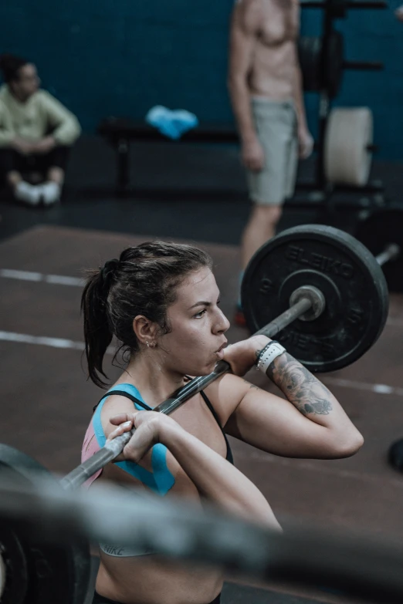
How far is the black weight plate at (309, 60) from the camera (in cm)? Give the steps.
Edge pixels: (309, 36), (309, 92)
Physical span ≈ 37.5 cm
Span in pixels = 92 − 36 = 56 px
Focal length ≈ 800 px
Depth = focal length × physical span ÷ span in pixels = 800 × 37.5 ÷ 56 = 535.7 cm
